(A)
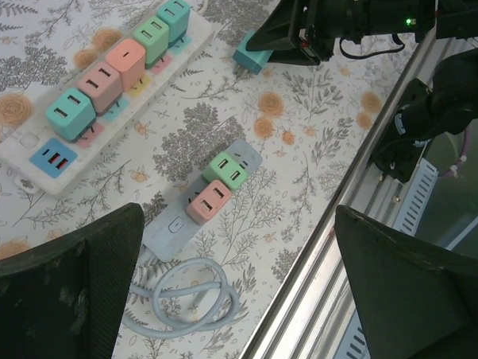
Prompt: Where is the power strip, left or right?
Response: Left.

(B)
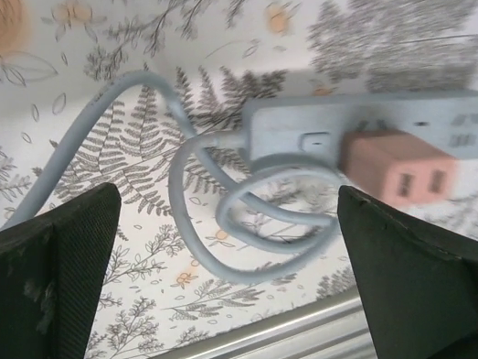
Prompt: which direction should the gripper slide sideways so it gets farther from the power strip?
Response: Left.

